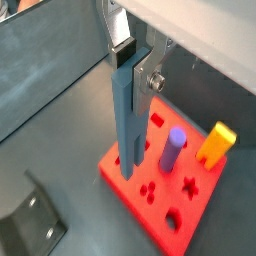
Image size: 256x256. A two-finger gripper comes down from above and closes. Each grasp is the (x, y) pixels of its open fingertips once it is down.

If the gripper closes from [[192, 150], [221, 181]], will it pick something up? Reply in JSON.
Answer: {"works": false, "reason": "misses"}

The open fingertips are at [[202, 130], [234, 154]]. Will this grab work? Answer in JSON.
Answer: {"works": true}

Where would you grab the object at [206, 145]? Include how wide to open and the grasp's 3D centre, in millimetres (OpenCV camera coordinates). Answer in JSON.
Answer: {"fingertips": [[198, 132], [238, 152]], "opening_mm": 84, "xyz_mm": [196, 23, 328]}

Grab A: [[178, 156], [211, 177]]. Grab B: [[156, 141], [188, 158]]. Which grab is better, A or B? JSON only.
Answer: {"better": "B", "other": "finger_hits_object"}

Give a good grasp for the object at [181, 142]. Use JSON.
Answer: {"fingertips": [[161, 137], [185, 154]]}

